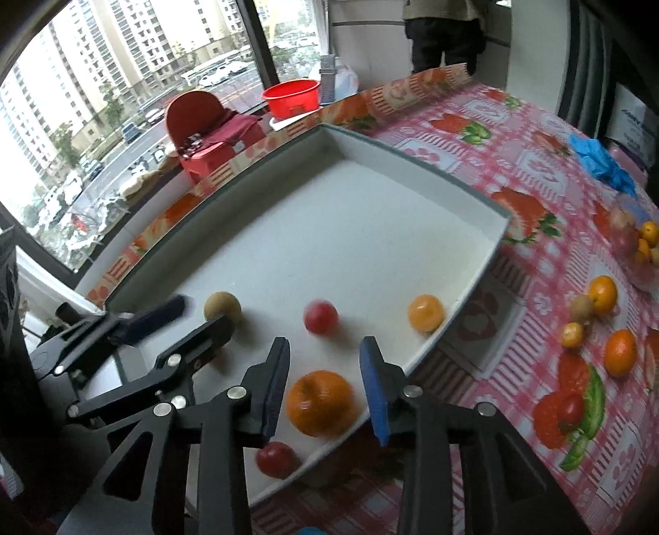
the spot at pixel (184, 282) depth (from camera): 20.1 cm
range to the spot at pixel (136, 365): 16.0 cm
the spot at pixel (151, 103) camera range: 166.3 cm
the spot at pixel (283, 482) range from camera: 9.3 cm
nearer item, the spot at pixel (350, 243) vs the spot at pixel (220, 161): the spot at pixel (350, 243)
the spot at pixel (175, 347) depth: 11.1 cm
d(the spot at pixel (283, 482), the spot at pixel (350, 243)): 16.4 cm
